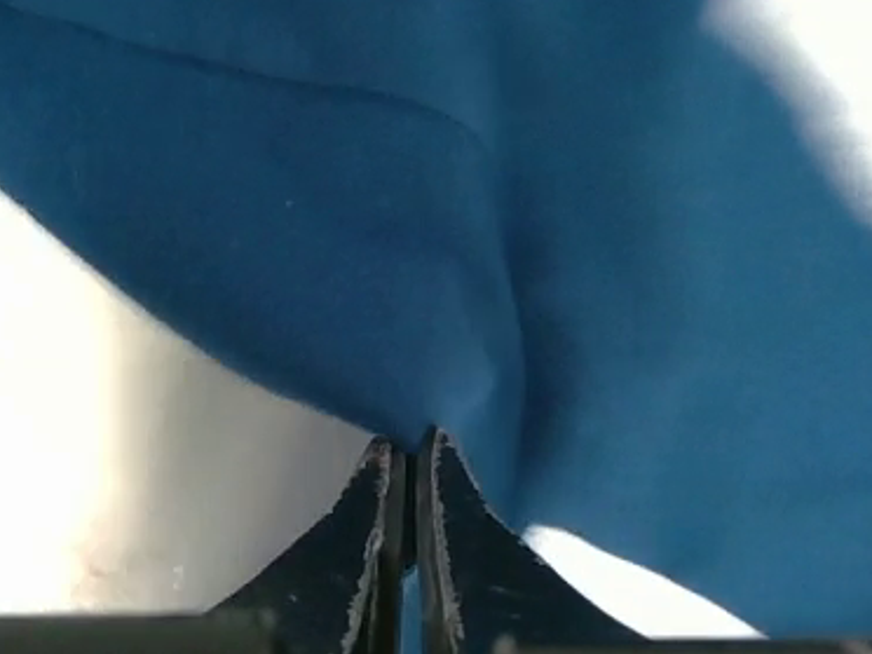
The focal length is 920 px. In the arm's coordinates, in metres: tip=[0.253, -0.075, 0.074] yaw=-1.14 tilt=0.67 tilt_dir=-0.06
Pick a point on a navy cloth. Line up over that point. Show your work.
Navy cloth: at (348, 59)
Spot straight below the gripper: (334, 372)
Gap right in the image ≈ 0.008 m
Gap up in the image ≈ 0.062 m
Image right, in the arm's axes = (cos(yaw), sin(yaw)) = (cos(-1.14), sin(-1.14)) = (0.418, -0.909)
Image up, in the arm's axes = (-sin(yaw), cos(yaw)) = (0.909, 0.418)
Move = gap right × image right + gap up × image up = 0.008 × (0.418, -0.909) + 0.062 × (0.909, 0.418) = (0.060, 0.019) m
New position = tip + move = (0.253, -0.075) + (0.060, 0.019) = (0.313, -0.056) m
Length of the move = √(0.060² + 0.019²) = 0.063 m
Lined up to begin with (within 0.02 m)? 0.063 ≥ 0.02, so no
